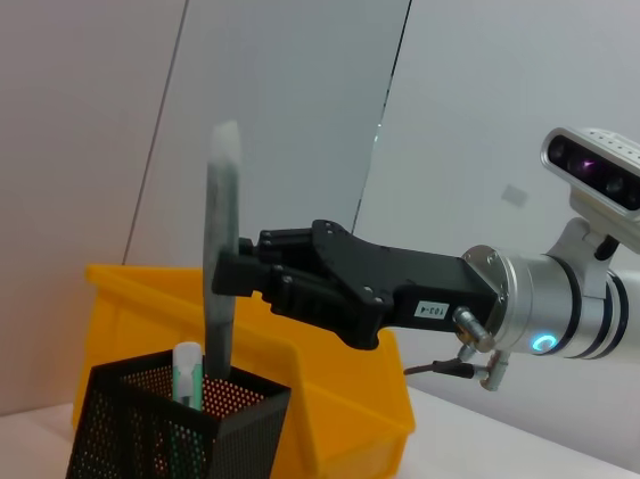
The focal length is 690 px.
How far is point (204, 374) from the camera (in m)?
0.371
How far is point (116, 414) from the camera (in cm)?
31.1
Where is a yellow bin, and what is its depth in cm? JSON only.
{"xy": [350, 422], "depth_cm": 51.6}
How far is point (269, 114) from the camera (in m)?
0.693
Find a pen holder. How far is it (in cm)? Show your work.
Pixel: (138, 434)
Endpoints: (81, 415), (284, 415)
Apparent size = 284 - 81 = 203 px
Actual size: about 9.4 cm
Depth = focal length * actual size / apparent size = 690 * 9.4 / 203 = 32.0 cm
